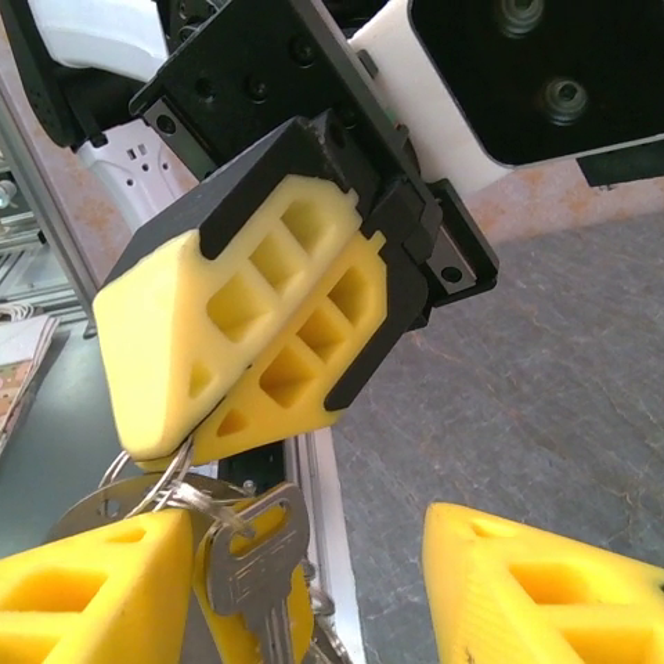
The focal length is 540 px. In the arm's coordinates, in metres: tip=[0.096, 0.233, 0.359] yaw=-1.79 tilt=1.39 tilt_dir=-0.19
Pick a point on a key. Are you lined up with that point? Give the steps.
Key: pixel (248, 584)
Spot straight below the gripper: below the image
Offset right in the image ≈ -0.014 m
Offset up in the image ≈ 0.000 m
Image right, in the arm's axes = (cos(yaw), sin(yaw)) = (cos(-1.79), sin(-1.79)) = (-0.217, -0.976)
Image up, in the arm's axes = (-sin(yaw), cos(yaw)) = (0.976, -0.217)
Move = offset right * image right + offset up * image up = -0.014 * (-0.217, -0.976) + 0.000 * (0.976, -0.217) = (0.003, 0.014) m
New position = tip + move = (0.096, 0.233) + (0.003, 0.014) = (0.099, 0.247) m
Distance to move = sqrt(0.003^2 + 0.014^2) = 0.014 m
Lined up (within 0.02 m)? 0.014 < 0.02, so yes
